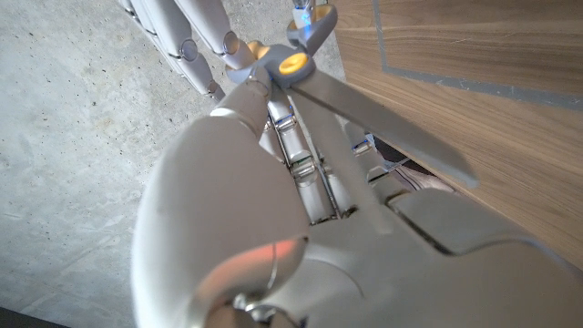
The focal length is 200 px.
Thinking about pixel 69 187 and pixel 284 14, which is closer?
pixel 284 14

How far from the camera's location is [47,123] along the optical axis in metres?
0.563

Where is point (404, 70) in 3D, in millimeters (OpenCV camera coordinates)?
(268, -207, 463)

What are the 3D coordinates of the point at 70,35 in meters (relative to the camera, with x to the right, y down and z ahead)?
(-0.529, -0.301, 0.495)

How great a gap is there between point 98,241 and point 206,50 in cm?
77.3

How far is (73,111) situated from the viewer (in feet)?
1.857

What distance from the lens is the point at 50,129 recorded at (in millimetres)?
572

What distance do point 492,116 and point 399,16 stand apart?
0.787 feet

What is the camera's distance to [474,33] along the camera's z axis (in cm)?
30.0

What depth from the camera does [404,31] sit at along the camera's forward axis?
410mm

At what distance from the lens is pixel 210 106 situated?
659 mm

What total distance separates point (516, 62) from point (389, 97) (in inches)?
11.66

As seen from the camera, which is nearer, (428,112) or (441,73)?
(441,73)

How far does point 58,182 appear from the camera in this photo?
0.639 m

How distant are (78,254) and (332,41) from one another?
1.180 metres

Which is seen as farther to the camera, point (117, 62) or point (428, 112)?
point (117, 62)

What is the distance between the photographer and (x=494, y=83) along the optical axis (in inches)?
12.15
